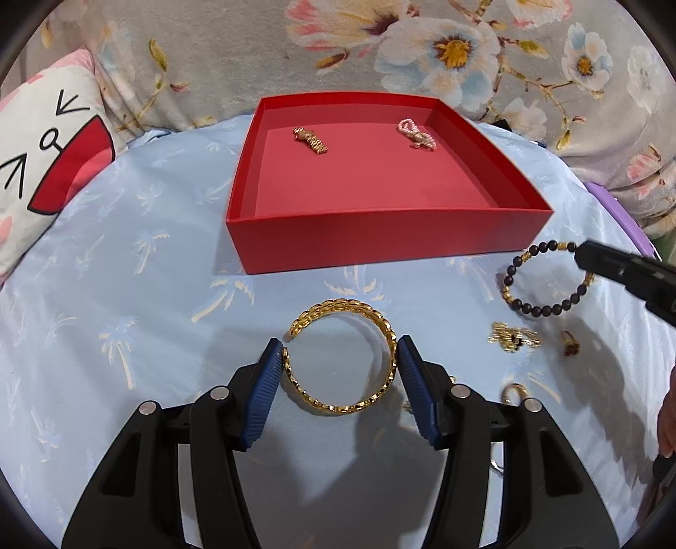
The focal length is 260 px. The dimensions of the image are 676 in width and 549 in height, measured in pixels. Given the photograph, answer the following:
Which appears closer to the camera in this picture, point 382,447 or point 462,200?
point 382,447

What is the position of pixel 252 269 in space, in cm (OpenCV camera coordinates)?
(-5.4, -0.3, 16.0)

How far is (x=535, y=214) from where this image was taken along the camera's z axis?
0.154 meters

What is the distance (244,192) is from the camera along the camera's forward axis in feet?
0.554

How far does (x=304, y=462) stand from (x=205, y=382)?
64 mm

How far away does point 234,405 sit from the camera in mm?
70

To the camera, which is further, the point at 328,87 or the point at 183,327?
the point at 328,87

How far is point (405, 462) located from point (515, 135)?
20.63 inches

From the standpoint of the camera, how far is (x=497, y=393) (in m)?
0.116

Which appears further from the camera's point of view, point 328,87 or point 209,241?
point 328,87

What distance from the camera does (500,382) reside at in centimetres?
12.0

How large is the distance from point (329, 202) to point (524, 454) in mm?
207

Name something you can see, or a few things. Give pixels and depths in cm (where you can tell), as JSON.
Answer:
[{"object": "cartoon-face pillow", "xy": [42, 160]}, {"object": "red box", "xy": [380, 240], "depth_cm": 15.6}, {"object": "floral blanket", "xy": [423, 50]}, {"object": "gold chain bangle", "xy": [320, 401]}, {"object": "dark earring", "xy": [571, 343]}, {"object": "bead bracelet", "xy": [545, 309]}]

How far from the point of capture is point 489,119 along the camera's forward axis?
0.386 metres

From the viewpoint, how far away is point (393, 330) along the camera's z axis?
0.143m

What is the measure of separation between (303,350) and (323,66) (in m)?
0.406

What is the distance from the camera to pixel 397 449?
3.92 inches

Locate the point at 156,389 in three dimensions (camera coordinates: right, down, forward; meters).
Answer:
(-0.099, 0.063, 0.107)
